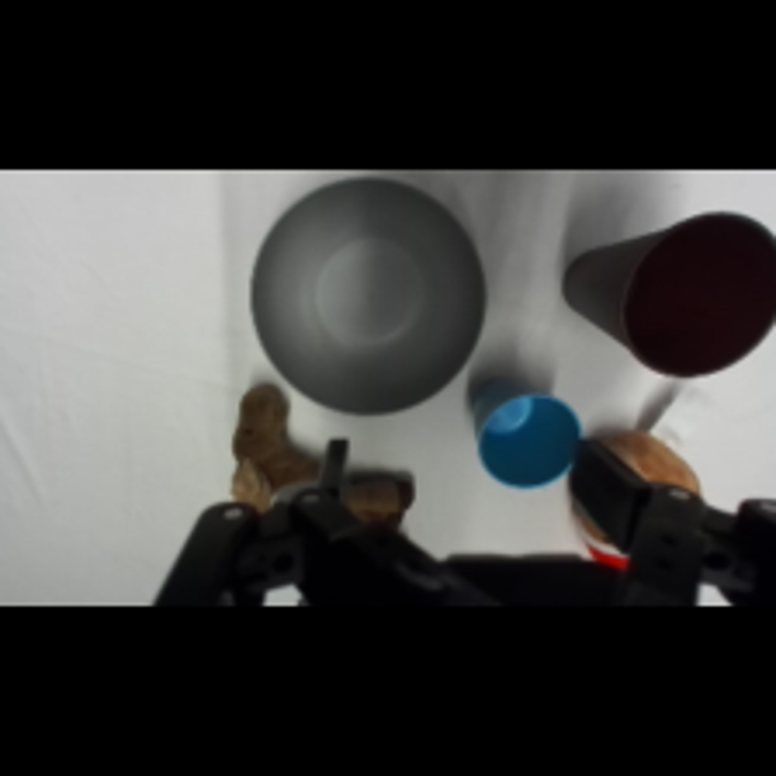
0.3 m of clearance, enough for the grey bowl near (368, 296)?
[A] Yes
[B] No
A

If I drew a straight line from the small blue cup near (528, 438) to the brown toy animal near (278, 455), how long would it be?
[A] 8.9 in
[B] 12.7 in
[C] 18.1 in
A

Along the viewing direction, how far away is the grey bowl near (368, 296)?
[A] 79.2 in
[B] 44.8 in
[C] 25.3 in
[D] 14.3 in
D

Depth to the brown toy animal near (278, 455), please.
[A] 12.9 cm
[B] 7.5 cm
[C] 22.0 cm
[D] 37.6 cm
D

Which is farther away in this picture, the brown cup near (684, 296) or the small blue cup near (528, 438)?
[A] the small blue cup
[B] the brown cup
A

